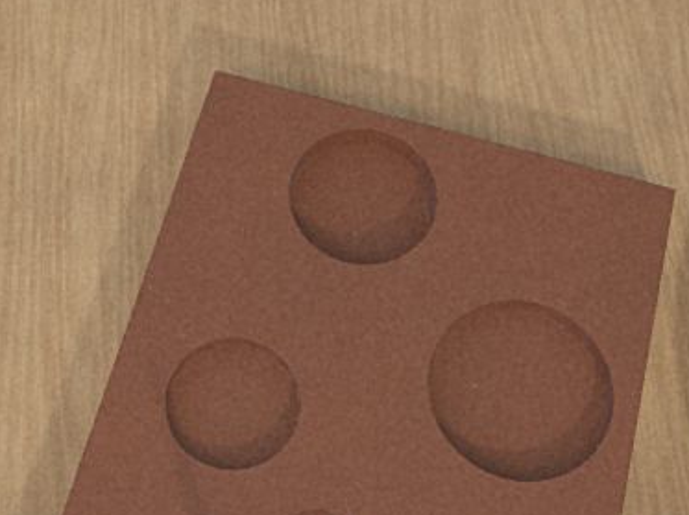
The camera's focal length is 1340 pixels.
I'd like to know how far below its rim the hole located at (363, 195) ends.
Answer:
1 cm
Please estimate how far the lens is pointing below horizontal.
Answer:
68 deg
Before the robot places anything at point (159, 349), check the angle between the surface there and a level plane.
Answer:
0 deg
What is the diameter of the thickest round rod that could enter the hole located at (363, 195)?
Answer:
5 cm
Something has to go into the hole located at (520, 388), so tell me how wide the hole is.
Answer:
5 cm
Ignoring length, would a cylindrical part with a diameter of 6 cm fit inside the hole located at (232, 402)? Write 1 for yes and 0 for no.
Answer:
0
